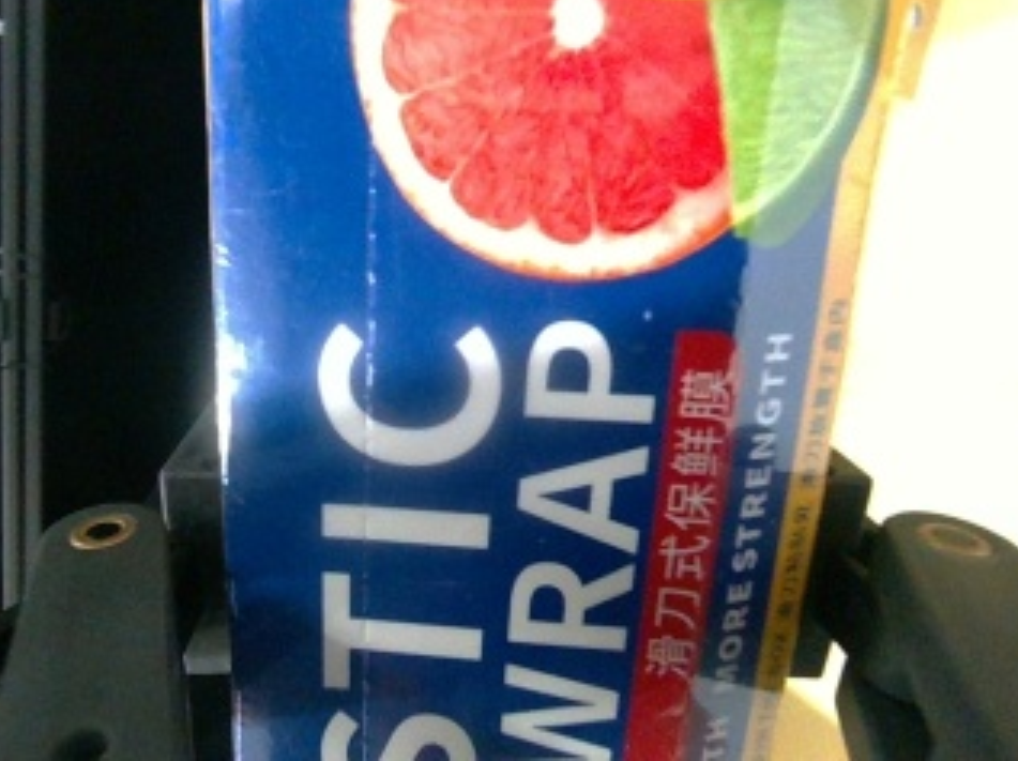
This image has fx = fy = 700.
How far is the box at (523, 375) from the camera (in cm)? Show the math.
Actual span ≈ 5.9 cm
Endpoints: (219, 375), (839, 375)
Span in pixels = 839 - 219 = 620 px
Distance = focal length · actual span / span in pixels = 700 · 5.9 / 620 = 6.7 cm
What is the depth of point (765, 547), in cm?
6.9
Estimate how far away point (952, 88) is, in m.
0.218
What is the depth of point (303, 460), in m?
0.072
